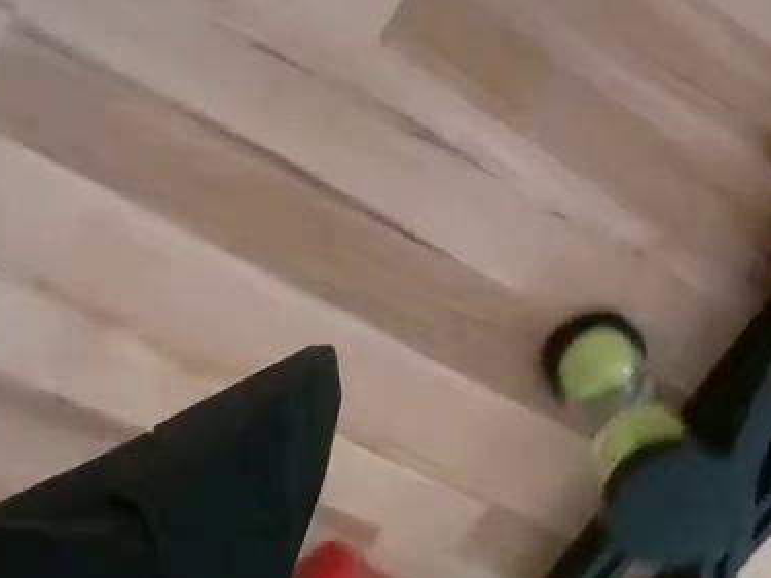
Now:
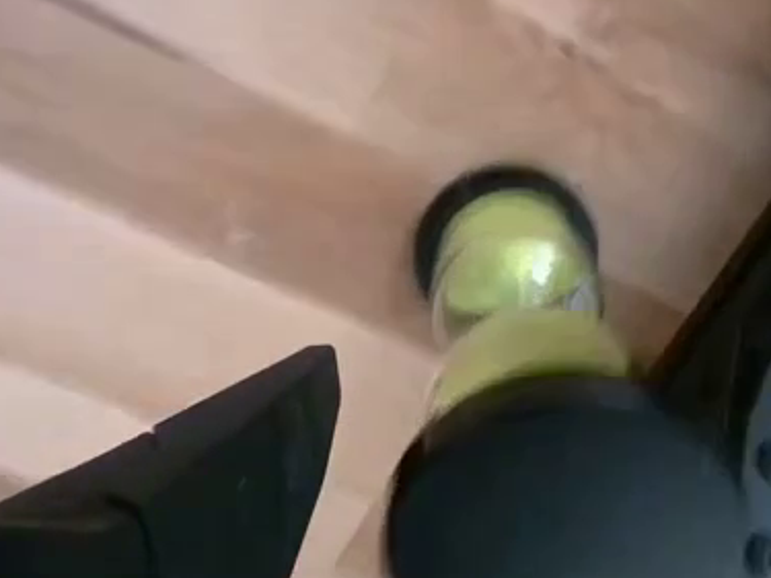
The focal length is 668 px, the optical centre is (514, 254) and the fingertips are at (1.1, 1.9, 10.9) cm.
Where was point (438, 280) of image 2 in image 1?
[564, 379]
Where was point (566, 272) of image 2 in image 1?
[640, 379]
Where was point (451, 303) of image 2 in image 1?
[579, 395]
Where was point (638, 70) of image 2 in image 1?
[676, 265]
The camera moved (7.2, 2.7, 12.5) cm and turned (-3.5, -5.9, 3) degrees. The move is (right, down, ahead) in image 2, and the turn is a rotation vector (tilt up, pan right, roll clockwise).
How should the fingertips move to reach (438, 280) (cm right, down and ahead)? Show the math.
In image 1: (564, 379)
Lens distortion: small
With the camera's turn undone = (564, 379) rotated by (3.5, 5.9, -3) degrees = (639, 334)
Shift in x = 639 - 438 = 201 px
Pixels from centre = 639 - 514 = 125 px
Depth = (focal length * move right - pixels from centre * move ahead) / shift = (668 * 7.2 - 125 * 12.5) / 201 = (4809.6 - 1562.5) / 201 = 3247.1 / 201 = 16.2 cm
Right of the camera = (x - centre x) * depth / focal length = (438 - 514) * 16.2 / 668 = -1.8 cm
Down from the camera = (y - centre y) * depth / focal length = (280 - 254) * 16.2 / 668 = 0.6 cm
Offset = (right, down, depth) - fingertips = (-1.8, 0.6, 16.2) - (1.1, 1.9, 10.9) = (-2.9, -1.3, 5.3) cm
If I closed now, would that point be between the fingertips? no
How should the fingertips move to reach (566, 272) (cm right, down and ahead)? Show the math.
In image 1: (640, 379)
Lens distortion: small
With the camera's turn undone = (640, 379) rotated by (3.5, 5.9, -3) degrees = (717, 331)
Shift in x = 717 - 566 = 151 px
Pixels from centre = 717 - 514 = 203 px
Depth = (focal length * move right - pixels from centre * move ahead) / shift = (668 * 7.2 - 203 * 12.5) / 151 = (4809.6 - 2537.5) / 151 = 2272.1 / 151 = 15.0 cm
Right of the camera = (x - centre x) * depth / focal length = (566 - 514) * 15.0 / 668 = 1.2 cm
Down from the camera = (y - centre y) * depth / focal length = (272 - 254) * 15.0 / 668 = 0.4 cm
Offset = (right, down, depth) - fingertips = (1.2, 0.4, 15.0) - (1.1, 1.9, 10.9) = (0.1, -1.5, 4.1) cm
If I closed now, would that point be between the fingertips? no
